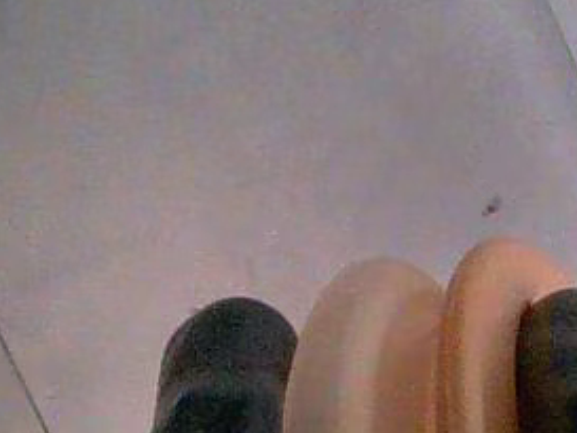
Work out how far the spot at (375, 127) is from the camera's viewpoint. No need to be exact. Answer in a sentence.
The camera is separated from the spot at (375, 127) by 68 centimeters.

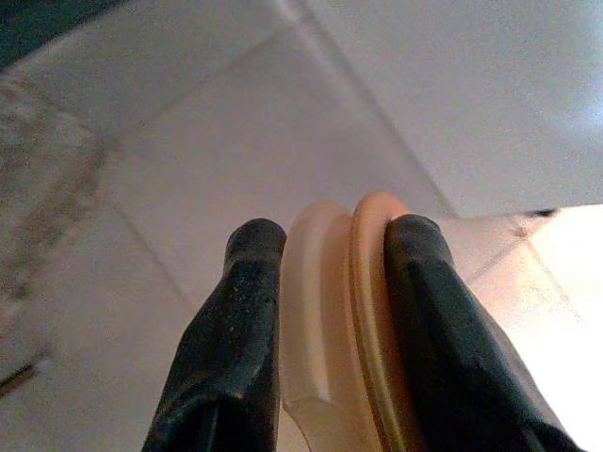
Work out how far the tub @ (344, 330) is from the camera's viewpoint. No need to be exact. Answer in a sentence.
The camera is separated from the tub @ (344, 330) by 7 centimeters.

